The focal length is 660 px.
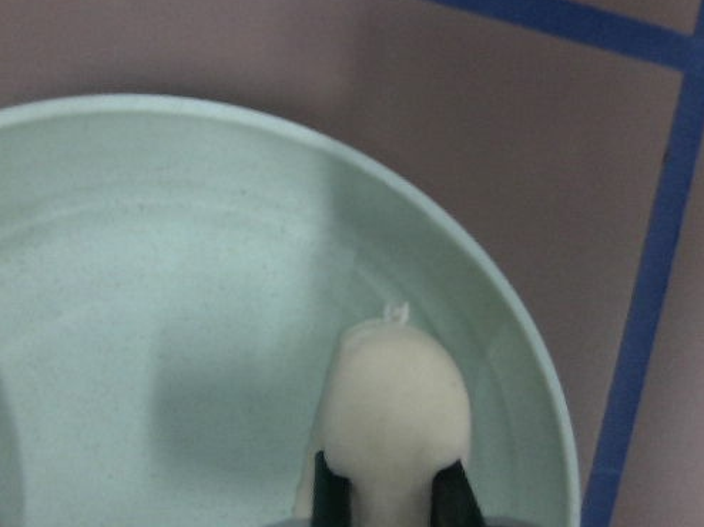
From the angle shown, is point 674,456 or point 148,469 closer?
point 148,469

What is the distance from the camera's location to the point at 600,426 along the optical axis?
7.44 inches

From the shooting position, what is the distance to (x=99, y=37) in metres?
0.15

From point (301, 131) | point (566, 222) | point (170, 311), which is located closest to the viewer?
point (301, 131)

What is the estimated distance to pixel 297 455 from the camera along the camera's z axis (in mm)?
170

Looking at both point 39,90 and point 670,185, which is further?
point 670,185

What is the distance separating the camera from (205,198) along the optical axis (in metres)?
0.15

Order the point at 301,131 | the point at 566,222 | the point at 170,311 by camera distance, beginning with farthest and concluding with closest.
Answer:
the point at 566,222, the point at 170,311, the point at 301,131

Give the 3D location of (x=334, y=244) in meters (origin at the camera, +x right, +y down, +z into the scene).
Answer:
(-0.004, -0.005, 0.161)

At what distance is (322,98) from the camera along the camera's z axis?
0.538ft

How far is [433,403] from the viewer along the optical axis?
149 millimetres

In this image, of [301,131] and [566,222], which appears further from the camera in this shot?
[566,222]

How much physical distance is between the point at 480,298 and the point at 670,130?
3.05 inches

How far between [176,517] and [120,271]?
6.4 centimetres

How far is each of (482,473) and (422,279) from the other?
0.06 meters

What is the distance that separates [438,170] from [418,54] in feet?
0.10

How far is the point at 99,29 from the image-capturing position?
0.500 ft

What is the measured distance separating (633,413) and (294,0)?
0.479ft

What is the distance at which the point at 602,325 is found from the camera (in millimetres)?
185

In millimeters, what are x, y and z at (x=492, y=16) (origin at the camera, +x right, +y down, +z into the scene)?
(36, -64, 170)

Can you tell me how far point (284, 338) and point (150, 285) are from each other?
3.5 cm

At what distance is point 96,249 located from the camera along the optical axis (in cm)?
15.4

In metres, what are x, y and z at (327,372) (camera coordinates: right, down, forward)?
(-0.006, 0.027, 0.162)
